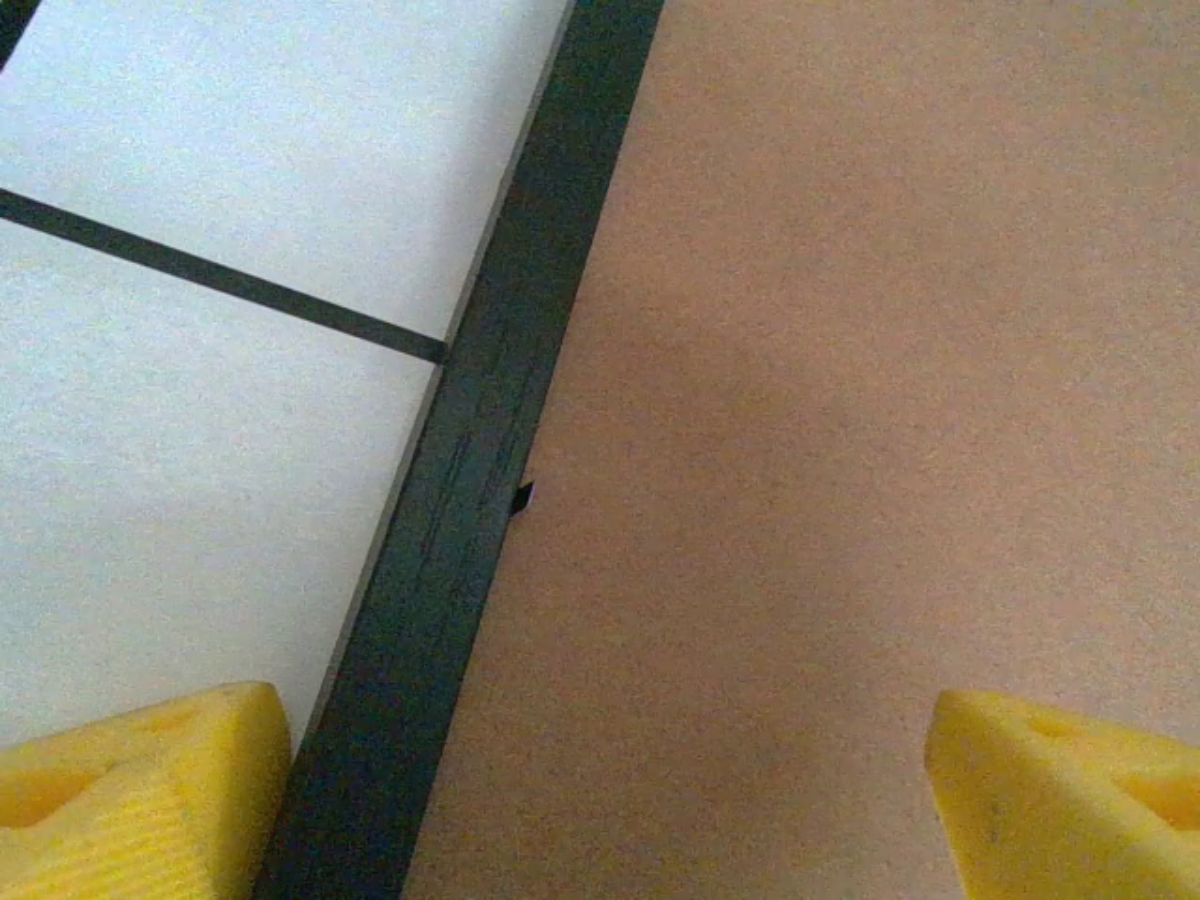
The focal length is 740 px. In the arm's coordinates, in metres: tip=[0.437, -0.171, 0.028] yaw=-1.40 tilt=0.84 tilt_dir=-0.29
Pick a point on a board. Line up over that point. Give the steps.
Board: at (882, 375)
Going straight down, the gripper lands at: (556, 715)
Gap right in the image ≈ 0.073 m
Gap up in the image ≈ 0.065 m
Image right, in the arm's axes = (cos(yaw), sin(yaw)) = (cos(-1.40), sin(-1.40)) = (0.170, -0.985)
Image up, in the arm's axes = (-sin(yaw), cos(yaw)) = (0.985, 0.170)
Move = gap right · image right + gap up · image up = 0.073 · (0.170, -0.985) + 0.065 · (0.985, 0.170) = (0.076, -0.061) m
Target = tip + move = (0.437, -0.171) + (0.076, -0.061) = (0.513, -0.232) m
Distance to move = √(0.076² + (-0.061)²) = 0.097 m
Lined up before moving (within 0.02 m)? 0.097 ≥ 0.02, so no
